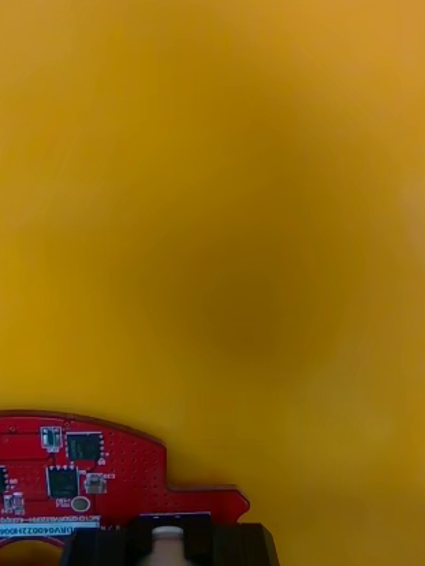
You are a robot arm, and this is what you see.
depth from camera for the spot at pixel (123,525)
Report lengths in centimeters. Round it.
Approx. 10 cm.
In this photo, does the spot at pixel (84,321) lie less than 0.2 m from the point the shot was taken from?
Yes.
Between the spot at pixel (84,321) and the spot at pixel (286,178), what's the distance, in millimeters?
Approx. 41 mm.
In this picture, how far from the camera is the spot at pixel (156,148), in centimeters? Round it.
Approx. 8 cm.
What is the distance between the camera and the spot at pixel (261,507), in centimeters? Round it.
Approx. 11 cm.
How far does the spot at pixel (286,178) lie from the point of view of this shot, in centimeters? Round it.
Approx. 8 cm.
